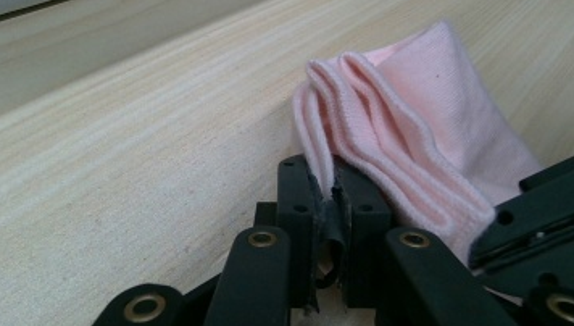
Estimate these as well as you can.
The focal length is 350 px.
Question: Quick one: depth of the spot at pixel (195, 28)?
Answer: The camera is 15.1 centimeters from the spot at pixel (195, 28).

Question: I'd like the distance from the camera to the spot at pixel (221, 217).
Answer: Maybe 10.8 centimeters.

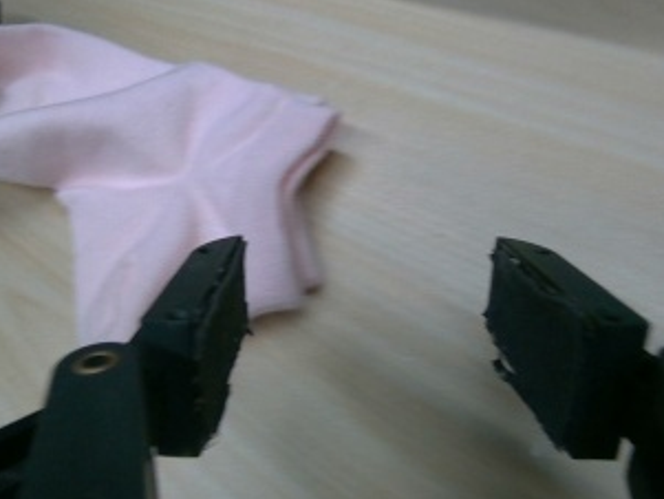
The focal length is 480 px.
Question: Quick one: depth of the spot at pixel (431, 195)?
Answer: The camera is 13.8 centimeters from the spot at pixel (431, 195).

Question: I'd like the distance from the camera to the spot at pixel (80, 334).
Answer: Maybe 13.5 centimeters.

